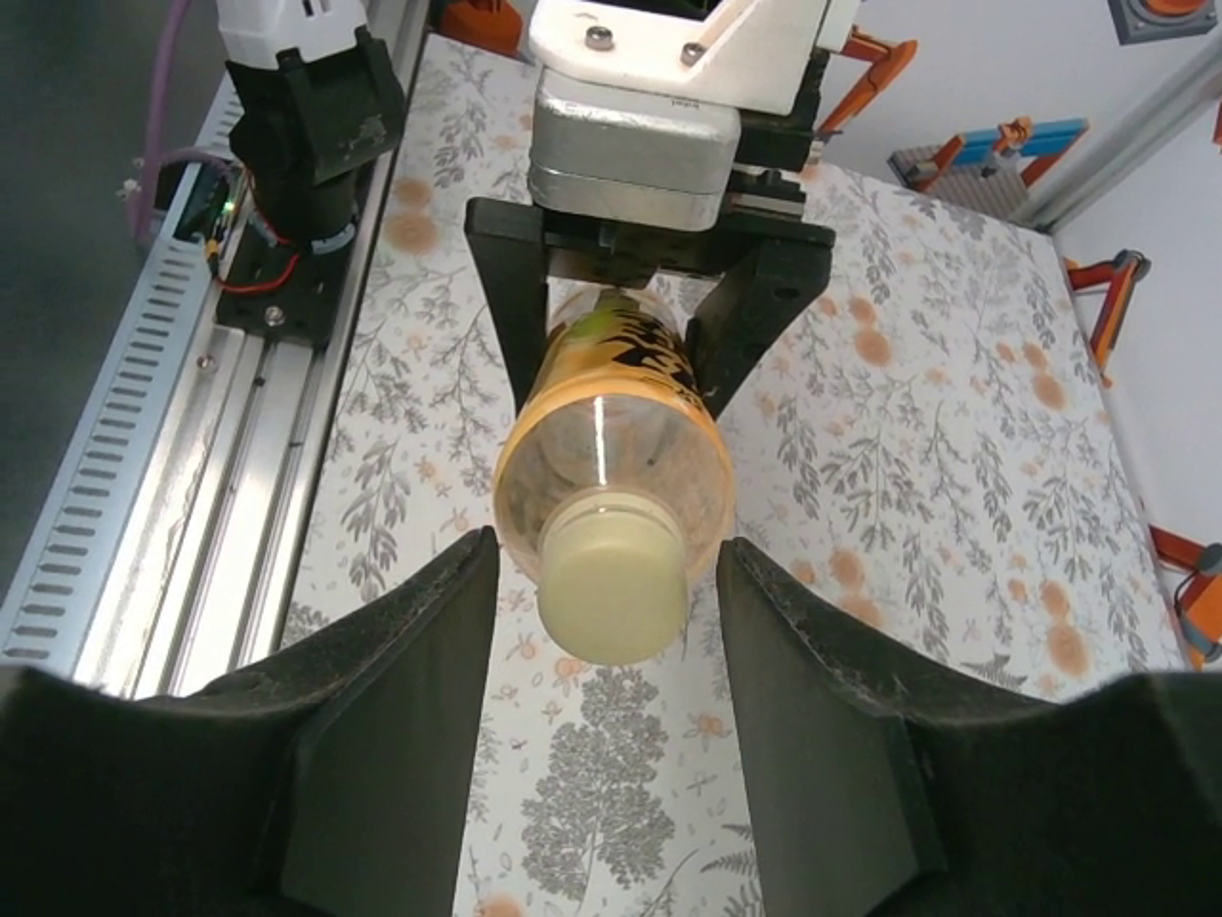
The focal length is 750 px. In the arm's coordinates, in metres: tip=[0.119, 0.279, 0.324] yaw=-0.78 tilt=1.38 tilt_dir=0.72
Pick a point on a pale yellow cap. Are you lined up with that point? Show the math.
Pale yellow cap: at (611, 587)
Where the gripper would land if it went straight down: (605, 552)
Gap right in the image ~ 0.001 m
Gap up in the image ~ -0.008 m
Image right, in the arm's axes = (cos(yaw), sin(yaw)) = (cos(-0.78), sin(-0.78)) = (0.711, -0.703)
Image up, in the arm's axes = (-sin(yaw), cos(yaw)) = (0.703, 0.711)
Move = gap right * image right + gap up * image up = 0.001 * (0.711, -0.703) + (-0.008) * (0.703, 0.711) = (-0.005, -0.006) m
Goal = tip + move = (0.119, 0.279) + (-0.005, -0.006) = (0.114, 0.273) m
Length of the move = sqrt((-0.005)**2 + (-0.006)**2) = 0.008 m
Lined up (within 0.02 m)? 0.008 < 0.02, so yes
